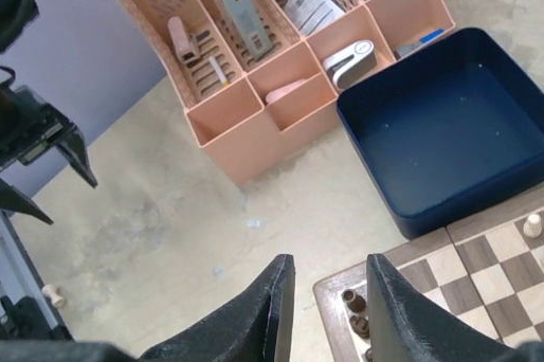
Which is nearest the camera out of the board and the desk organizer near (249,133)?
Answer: The board is the nearer one.
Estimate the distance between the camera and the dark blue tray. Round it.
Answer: It's roughly 52cm from the lens.
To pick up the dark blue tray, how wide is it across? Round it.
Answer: I'd estimate 19cm.
